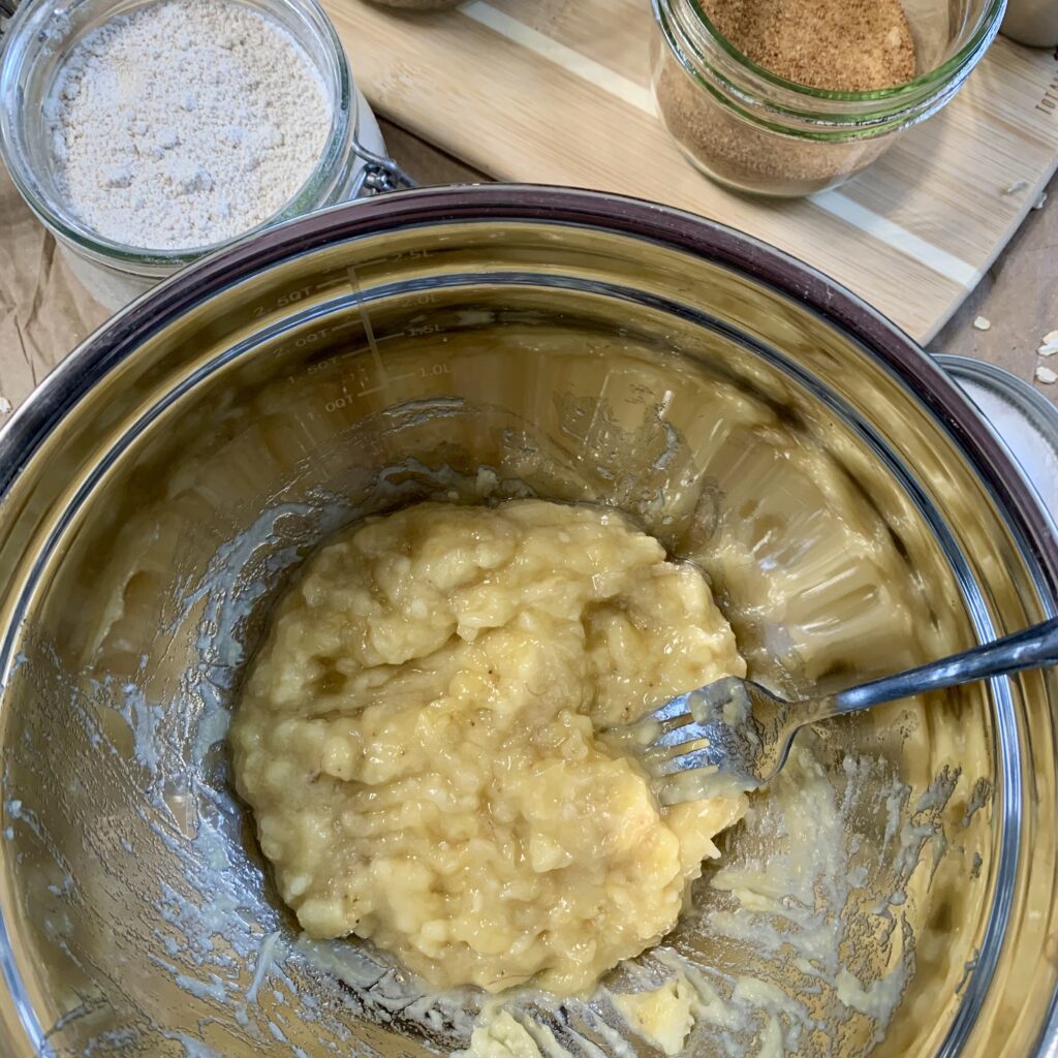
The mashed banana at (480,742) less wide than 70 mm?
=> no
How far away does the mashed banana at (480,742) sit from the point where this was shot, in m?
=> about 0.372 m
